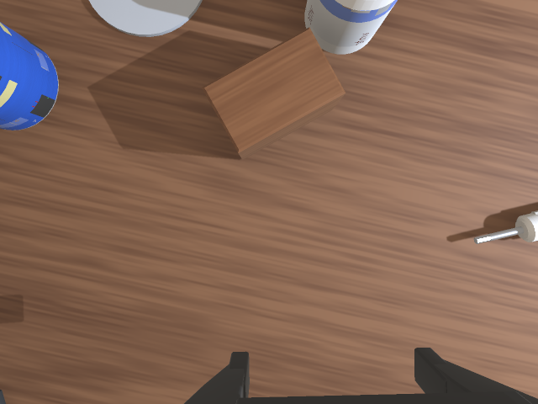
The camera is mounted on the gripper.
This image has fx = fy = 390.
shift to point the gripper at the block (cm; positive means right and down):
(-2.2, -13.4)
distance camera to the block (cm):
23.6
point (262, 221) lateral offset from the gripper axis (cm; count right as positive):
-3.0
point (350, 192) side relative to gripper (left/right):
right
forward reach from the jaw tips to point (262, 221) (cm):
12.6
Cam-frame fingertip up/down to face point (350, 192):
up
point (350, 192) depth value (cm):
28.8
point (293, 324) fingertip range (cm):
12.8
